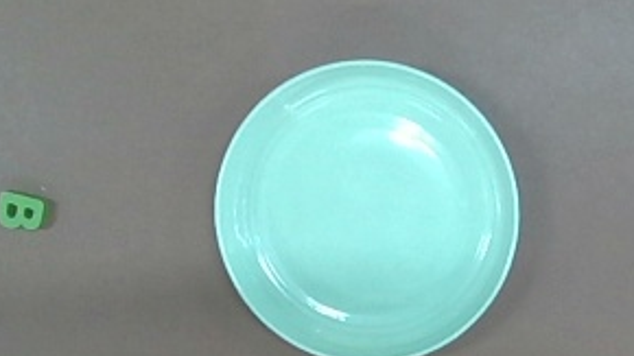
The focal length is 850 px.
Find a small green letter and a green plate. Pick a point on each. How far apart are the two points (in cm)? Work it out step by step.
Small green letter: pixel (20, 210), depth ≈ 57.6 cm
Green plate: pixel (366, 208), depth ≈ 57.2 cm
Offset across the image ≈ 23.7 cm
Depth offset = 57.6 - 57.2 = 0.4 cm
Straight-line distance = √(offset across the image² + depth offset²) = √(23.7² + 0.4²) = 23.7 cm
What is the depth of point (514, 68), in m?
0.558
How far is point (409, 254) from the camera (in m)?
0.576
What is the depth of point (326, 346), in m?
0.573
